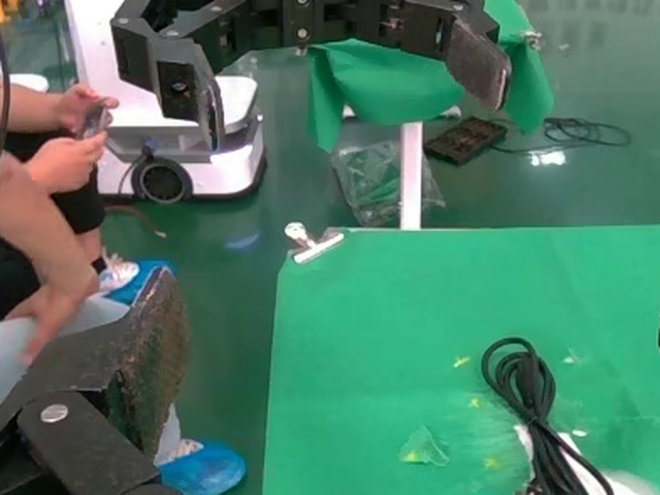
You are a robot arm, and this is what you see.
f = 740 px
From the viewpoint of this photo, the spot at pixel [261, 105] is 126.4 inches away.
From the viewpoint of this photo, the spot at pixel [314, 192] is 103.5 inches away.
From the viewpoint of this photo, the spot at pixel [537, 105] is 77.3 inches away.
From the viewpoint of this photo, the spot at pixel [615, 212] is 93.7 inches away.
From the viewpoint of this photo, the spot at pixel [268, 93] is 131.5 inches away.
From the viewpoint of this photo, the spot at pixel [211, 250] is 93.0 inches away.
